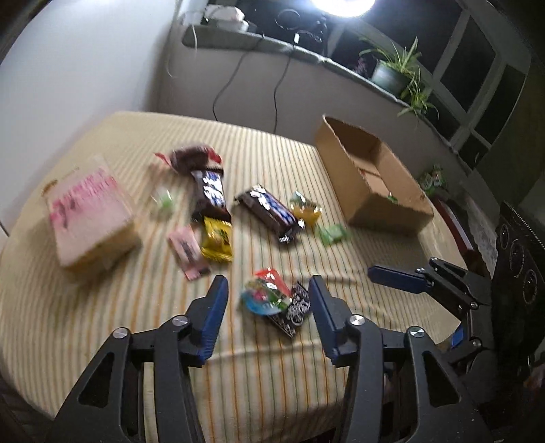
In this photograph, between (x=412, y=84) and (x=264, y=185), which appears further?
(x=412, y=84)

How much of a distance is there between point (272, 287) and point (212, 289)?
0.065 m

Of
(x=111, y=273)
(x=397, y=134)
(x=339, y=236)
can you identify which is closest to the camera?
(x=111, y=273)

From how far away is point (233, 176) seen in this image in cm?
26.2

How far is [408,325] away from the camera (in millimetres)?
193

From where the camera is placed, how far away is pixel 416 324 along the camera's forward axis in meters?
0.195

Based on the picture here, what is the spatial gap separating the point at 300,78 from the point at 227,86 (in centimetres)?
22.7

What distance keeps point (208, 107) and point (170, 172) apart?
0.472 meters

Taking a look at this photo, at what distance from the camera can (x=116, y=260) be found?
0.143 meters

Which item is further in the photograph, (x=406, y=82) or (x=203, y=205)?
(x=406, y=82)

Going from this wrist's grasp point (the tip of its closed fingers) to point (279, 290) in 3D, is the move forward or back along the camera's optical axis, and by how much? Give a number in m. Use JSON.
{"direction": "forward", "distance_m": 0.025}

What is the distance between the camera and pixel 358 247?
252 millimetres

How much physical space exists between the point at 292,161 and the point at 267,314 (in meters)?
0.258

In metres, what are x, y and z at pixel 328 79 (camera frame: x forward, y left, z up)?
(0.529, -0.189, 0.467)

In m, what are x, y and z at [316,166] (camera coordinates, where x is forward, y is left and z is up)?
(0.349, -0.084, 0.104)

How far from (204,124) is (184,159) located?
0.144 metres

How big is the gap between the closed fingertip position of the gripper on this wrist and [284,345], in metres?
0.063

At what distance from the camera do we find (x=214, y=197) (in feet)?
0.666

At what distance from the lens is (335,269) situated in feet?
0.702

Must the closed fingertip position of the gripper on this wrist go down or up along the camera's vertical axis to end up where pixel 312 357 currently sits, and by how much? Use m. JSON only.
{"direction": "down", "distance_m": 0.073}

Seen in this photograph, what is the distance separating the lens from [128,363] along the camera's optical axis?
1.94 inches

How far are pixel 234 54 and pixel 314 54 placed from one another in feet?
0.788

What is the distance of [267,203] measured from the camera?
0.220m

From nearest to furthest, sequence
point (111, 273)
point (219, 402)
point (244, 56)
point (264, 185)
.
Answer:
point (219, 402) < point (111, 273) < point (264, 185) < point (244, 56)

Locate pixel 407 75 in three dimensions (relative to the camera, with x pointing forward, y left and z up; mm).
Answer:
(491, -513, 555)

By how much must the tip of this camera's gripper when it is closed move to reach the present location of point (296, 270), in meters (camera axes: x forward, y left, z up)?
(0.067, -0.027, -0.007)

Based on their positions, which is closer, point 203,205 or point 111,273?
point 111,273
